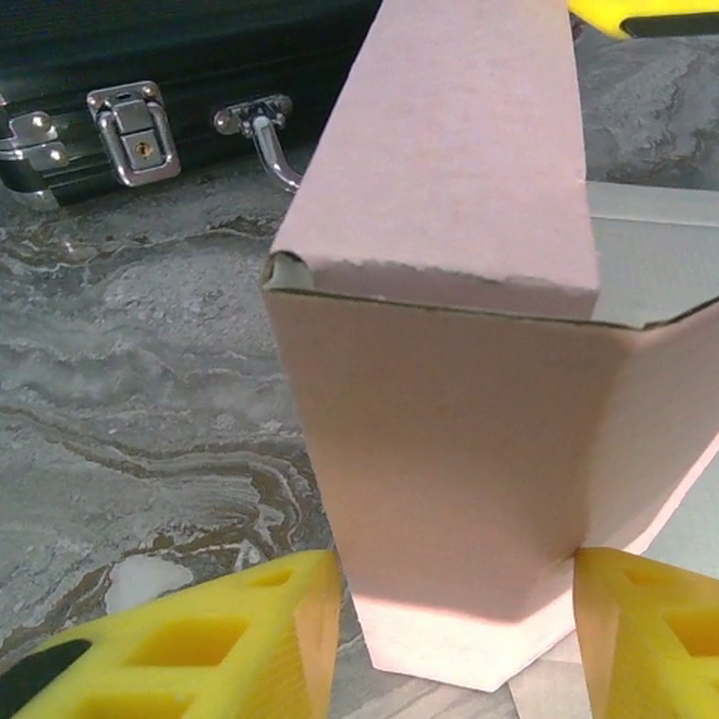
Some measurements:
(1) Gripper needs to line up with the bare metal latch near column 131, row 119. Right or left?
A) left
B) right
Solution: A)
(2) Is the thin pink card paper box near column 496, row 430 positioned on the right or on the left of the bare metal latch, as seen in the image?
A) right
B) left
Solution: A)
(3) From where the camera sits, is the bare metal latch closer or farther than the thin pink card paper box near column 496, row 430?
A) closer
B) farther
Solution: B)
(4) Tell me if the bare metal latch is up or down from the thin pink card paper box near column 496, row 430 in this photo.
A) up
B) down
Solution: A)
